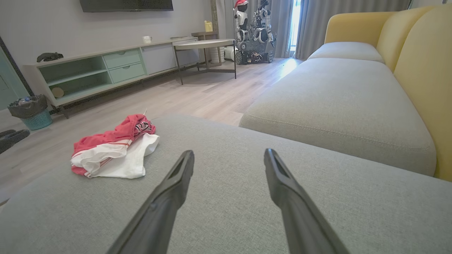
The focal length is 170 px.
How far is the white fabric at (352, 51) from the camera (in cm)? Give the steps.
Actual size ≈ 53.6 cm
Edge pixels: (317, 50), (378, 53)
Size in the image = √((378 − 317)² + (53 − 50)²) = 61 px
Distance from the camera = focal length × actual size / size in the image = 170 × 53.6 / 61 = 149.4 cm
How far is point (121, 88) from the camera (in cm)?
234.5
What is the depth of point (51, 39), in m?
1.57
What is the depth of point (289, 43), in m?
3.28
